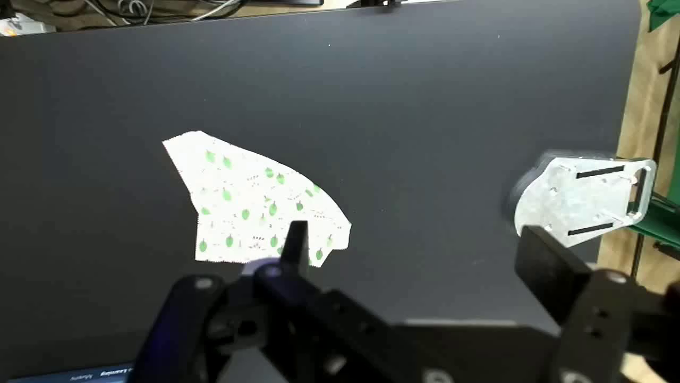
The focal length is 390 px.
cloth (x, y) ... (x=255, y=202)
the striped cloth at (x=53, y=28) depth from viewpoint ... Striped cloth not visible
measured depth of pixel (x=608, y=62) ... 64 cm
